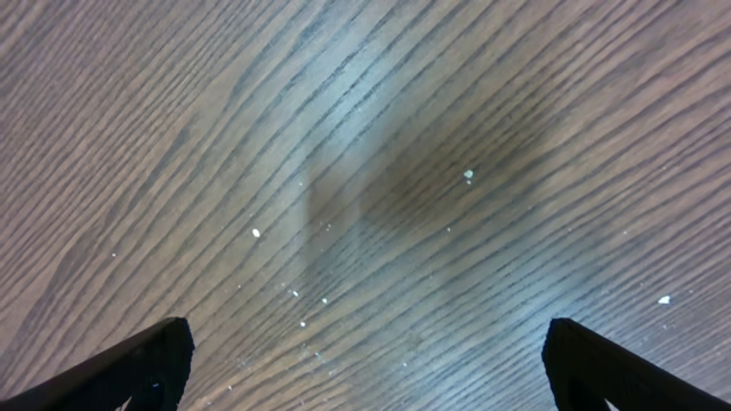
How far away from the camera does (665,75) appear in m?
0.17

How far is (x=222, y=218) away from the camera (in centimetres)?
20.5

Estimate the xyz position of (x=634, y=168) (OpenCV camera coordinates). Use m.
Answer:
(0.131, -0.017, 0.176)

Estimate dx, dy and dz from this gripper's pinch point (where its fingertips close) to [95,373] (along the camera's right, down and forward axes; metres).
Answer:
(-0.047, -0.005, -0.030)

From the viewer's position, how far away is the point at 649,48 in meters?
0.17

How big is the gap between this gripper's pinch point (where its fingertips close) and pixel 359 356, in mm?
130

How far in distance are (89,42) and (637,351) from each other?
33.2cm

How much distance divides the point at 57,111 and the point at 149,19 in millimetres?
75

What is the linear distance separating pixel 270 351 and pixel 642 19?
0.829 feet

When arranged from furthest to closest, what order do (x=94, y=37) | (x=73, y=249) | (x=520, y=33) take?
(x=73, y=249) → (x=94, y=37) → (x=520, y=33)

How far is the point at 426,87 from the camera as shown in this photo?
0.18 metres

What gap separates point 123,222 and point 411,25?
0.623 ft

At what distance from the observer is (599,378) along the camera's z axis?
0.07m

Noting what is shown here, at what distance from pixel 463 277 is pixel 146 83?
0.20 m

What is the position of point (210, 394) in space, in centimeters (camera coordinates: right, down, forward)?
(-9.5, 12.0, 23.1)

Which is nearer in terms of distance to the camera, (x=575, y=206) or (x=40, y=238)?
(x=575, y=206)

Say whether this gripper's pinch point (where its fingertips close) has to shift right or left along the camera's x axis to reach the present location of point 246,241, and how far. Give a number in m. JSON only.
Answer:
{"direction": "left", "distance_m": 0.064}

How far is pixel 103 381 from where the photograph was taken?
6.6 centimetres

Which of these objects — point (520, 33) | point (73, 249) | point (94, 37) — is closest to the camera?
point (520, 33)

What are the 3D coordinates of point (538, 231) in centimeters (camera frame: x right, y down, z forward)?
(9.0, 1.4, 18.8)

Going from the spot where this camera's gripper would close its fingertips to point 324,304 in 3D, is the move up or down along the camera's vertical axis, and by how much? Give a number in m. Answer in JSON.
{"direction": "down", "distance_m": 0.022}

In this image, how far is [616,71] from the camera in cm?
16.8

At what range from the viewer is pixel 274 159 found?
0.19 m

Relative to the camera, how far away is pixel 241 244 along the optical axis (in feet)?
0.68

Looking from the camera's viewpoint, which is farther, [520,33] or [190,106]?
[190,106]

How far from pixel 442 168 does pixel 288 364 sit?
0.14 metres

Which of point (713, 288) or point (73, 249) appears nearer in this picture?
point (713, 288)
